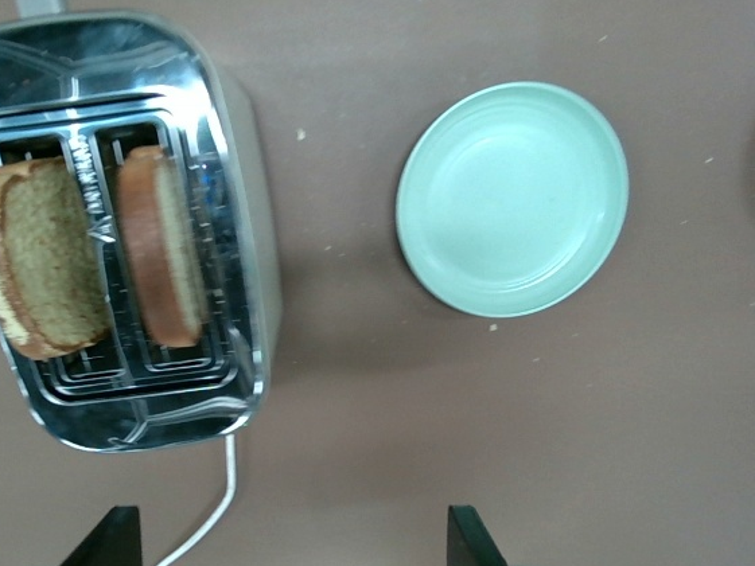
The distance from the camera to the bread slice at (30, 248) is 265 mm.
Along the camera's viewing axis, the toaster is 265 mm out.
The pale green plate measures 200 mm across.
